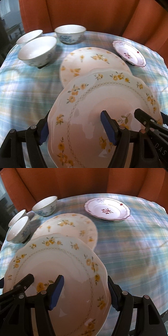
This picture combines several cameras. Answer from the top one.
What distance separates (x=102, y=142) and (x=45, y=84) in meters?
0.19

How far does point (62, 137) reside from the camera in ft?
0.25

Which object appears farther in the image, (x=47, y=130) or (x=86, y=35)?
(x=86, y=35)

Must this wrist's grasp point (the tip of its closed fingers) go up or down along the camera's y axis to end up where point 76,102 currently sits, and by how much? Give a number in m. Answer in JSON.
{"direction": "up", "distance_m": 0.019}

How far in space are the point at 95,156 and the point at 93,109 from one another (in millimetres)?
75

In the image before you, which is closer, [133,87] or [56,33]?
[133,87]

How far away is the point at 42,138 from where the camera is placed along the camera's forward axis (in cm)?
5.8

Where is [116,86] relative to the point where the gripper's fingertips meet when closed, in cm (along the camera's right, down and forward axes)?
(6.9, -4.1, 1.0)

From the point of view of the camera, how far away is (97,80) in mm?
129

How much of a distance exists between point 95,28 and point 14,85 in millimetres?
482

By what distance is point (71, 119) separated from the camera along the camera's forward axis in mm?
98

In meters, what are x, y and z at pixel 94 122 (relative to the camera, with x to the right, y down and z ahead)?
(0.016, 0.057, 0.108)

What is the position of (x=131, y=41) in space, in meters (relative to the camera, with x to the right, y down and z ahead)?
(0.322, -0.288, 0.403)

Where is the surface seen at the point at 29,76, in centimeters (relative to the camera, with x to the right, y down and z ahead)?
(-16.7, -2.8, 20.4)

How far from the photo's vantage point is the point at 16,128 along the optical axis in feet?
0.40

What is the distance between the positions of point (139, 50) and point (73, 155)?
57.4 cm

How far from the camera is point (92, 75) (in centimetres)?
12.4

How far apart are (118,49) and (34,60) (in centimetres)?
33.2

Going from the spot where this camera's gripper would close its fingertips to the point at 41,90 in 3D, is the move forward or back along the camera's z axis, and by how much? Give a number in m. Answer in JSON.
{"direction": "forward", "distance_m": 0.060}

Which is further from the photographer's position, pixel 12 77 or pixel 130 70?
pixel 130 70

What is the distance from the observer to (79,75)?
0.384ft

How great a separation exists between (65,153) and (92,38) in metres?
0.43

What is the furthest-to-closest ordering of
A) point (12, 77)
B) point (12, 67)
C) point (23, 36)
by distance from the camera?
point (23, 36) > point (12, 67) > point (12, 77)

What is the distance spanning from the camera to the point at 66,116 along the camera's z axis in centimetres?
9.4

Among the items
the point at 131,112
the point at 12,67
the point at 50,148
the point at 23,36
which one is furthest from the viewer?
the point at 23,36

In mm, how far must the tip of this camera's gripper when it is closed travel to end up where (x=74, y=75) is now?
98

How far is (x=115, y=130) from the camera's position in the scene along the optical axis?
0.06 metres
